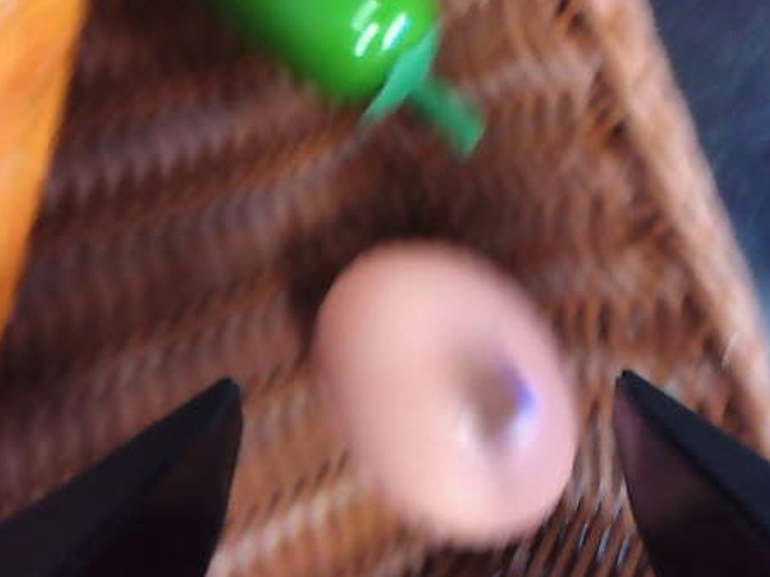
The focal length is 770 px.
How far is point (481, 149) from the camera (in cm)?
16.5
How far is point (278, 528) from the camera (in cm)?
16.4
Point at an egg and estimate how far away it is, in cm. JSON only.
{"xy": [445, 384], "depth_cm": 14.0}
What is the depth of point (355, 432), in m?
0.146
